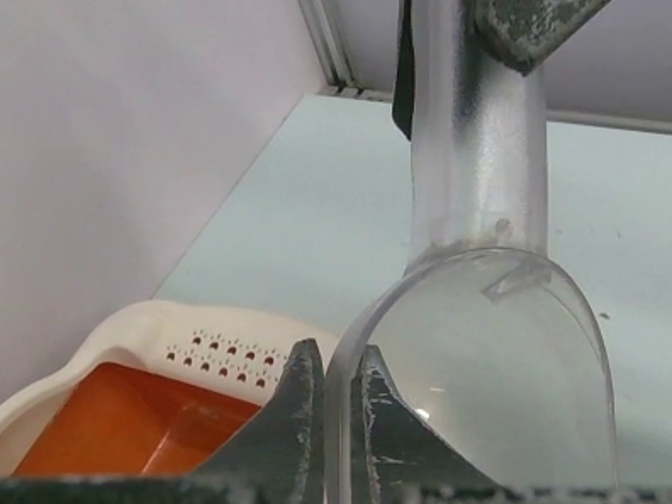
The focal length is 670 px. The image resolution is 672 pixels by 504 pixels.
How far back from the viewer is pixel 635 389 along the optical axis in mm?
479

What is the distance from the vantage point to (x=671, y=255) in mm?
542

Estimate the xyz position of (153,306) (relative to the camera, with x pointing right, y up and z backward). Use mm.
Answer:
(-140, -42, -510)

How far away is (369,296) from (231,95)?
0.910ft

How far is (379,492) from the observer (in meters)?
0.073

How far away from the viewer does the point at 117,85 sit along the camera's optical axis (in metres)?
0.595

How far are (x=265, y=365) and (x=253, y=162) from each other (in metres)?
0.372

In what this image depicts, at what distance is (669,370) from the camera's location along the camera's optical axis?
0.480 m

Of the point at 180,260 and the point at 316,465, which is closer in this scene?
the point at 316,465

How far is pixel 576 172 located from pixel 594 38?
0.141 m

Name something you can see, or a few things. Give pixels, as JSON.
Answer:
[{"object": "clear plastic scoop", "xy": [499, 357]}]

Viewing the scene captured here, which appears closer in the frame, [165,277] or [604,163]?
[604,163]

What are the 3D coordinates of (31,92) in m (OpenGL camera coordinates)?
(-0.239, 0.125, -0.528)

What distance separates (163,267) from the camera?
2.256ft

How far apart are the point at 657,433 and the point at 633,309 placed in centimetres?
10.6

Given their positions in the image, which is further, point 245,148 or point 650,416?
point 245,148

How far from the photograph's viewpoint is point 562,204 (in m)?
0.610

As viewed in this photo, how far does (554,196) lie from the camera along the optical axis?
0.618 m
